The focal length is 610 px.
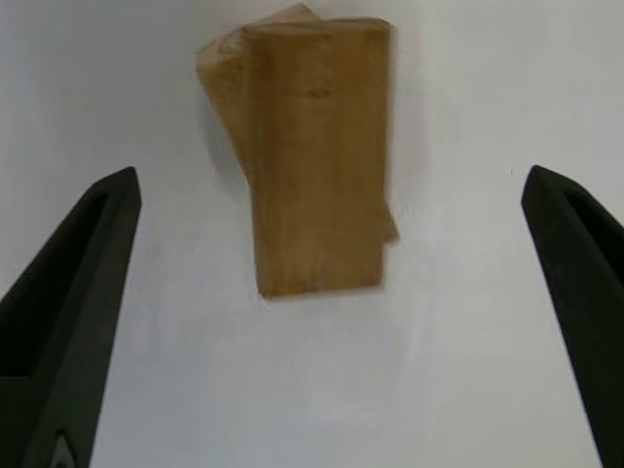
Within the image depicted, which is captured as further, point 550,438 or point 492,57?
point 550,438

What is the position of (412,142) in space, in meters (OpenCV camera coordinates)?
(0.043, -0.040, 0.267)

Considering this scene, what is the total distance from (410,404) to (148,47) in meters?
0.219

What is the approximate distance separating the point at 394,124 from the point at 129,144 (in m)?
0.112

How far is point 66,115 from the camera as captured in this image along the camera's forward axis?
0.232 m

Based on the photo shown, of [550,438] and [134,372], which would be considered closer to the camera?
[134,372]

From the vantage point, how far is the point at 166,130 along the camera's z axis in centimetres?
24.3

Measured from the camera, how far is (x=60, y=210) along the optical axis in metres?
0.246

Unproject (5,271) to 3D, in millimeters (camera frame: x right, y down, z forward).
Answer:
(-131, 16, 251)

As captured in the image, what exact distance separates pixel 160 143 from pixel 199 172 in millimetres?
20

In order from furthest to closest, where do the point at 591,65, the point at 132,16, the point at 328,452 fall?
the point at 328,452
the point at 591,65
the point at 132,16

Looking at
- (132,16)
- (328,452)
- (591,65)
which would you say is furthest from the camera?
(328,452)

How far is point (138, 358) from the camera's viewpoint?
11.00 inches

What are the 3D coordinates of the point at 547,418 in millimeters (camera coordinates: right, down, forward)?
(129, 102, 347)

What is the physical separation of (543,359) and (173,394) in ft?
0.632

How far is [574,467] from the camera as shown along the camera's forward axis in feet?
1.200

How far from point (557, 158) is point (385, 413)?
0.502ft

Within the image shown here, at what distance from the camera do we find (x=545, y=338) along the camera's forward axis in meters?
0.324

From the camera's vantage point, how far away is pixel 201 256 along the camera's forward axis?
0.267 m

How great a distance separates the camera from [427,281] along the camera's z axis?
0.972 ft

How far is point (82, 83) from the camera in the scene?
0.229 meters

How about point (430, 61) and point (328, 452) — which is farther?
point (328, 452)

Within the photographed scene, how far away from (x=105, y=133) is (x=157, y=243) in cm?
5.2
